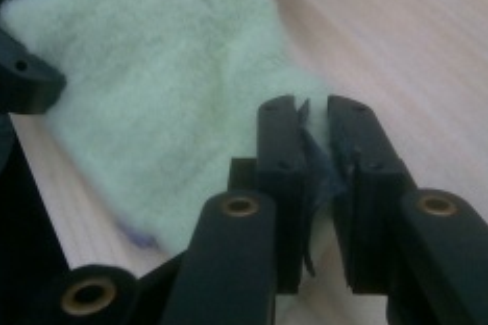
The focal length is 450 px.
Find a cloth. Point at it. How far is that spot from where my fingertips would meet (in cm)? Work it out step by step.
Where the fingertips would meet: pixel (303, 136), depth ≈ 11.2 cm
Cloth: pixel (163, 40), depth ≈ 11.4 cm
Forward = object depth - fingertip depth = 11.4 - 11.2 = 0.2 cm
Right of the fingertips ≈ -3.5 cm
Down from the fingertips ≈ -2.4 cm
Total distance = √(forward² + right² + down²) = √(0.2² + (-3.5)² + (-2.4)²) = 4.2 cm
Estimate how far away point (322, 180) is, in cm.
8.7
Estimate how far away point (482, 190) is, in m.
0.12
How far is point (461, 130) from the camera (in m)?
0.13
